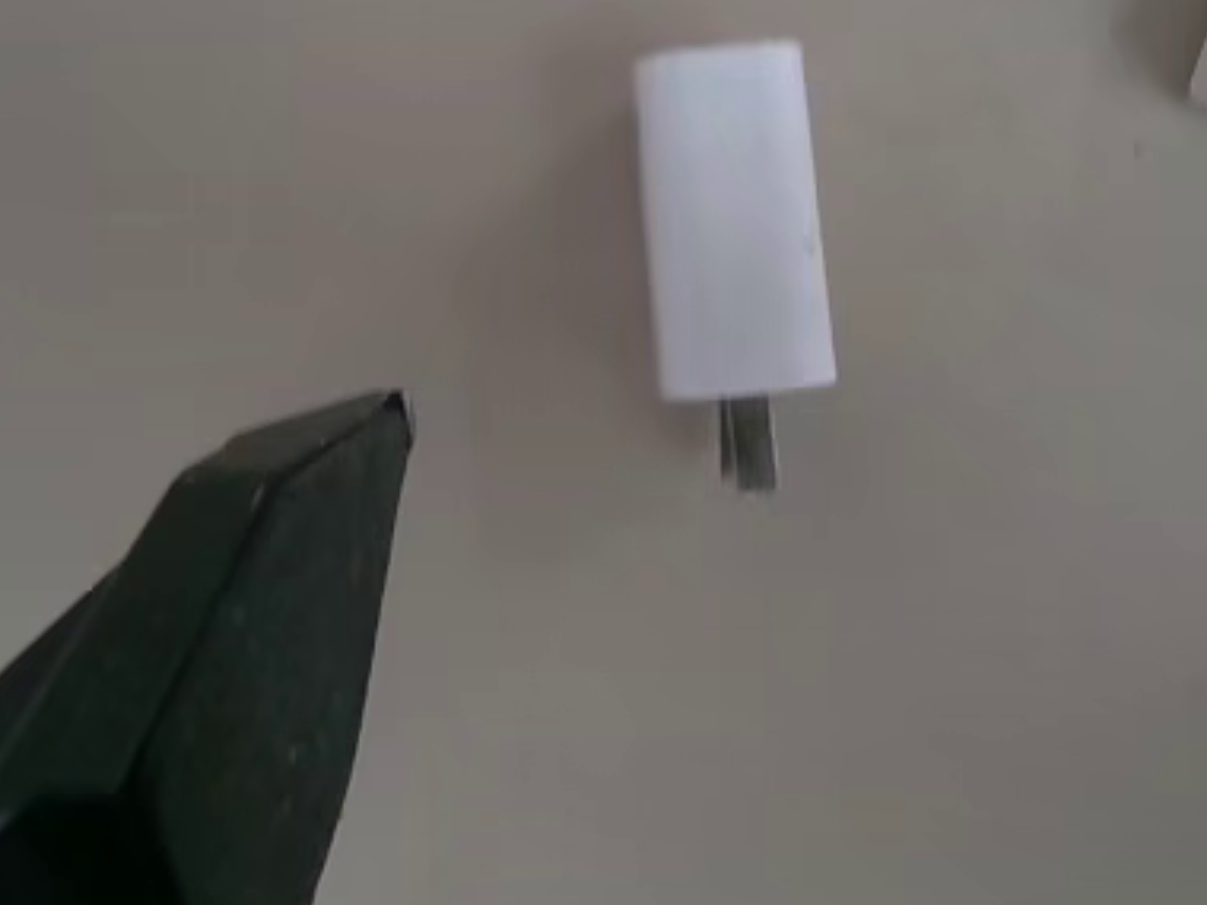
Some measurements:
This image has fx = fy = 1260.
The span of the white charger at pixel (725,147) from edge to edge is 2.3 centimetres.
